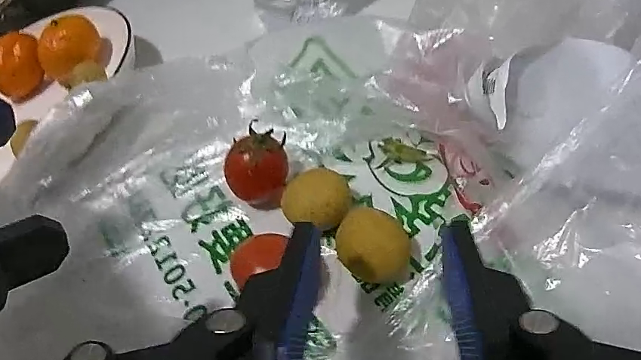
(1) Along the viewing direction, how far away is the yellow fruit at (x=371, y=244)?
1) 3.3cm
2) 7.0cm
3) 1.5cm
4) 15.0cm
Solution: 4
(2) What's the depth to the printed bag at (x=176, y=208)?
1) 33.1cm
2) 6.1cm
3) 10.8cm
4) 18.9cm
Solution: 4
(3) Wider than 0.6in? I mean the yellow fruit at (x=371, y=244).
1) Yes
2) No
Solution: 1
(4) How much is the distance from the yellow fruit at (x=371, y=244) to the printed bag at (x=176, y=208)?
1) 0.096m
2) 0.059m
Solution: 1
